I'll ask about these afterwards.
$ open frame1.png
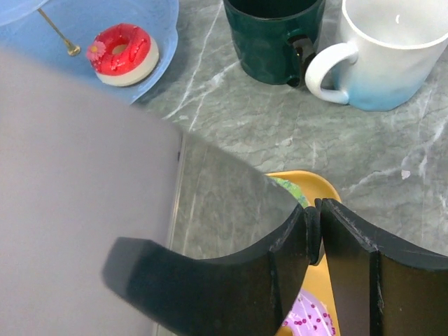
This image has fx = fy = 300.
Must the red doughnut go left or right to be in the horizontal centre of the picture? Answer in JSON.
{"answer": "right"}
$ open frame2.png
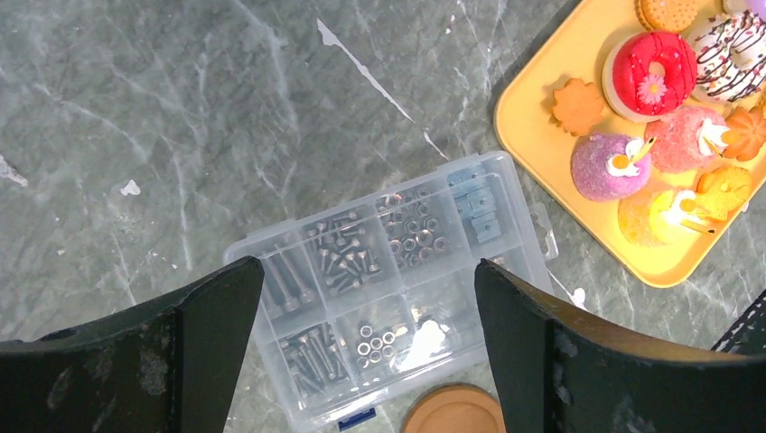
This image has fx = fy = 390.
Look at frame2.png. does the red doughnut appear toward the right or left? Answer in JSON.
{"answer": "right"}
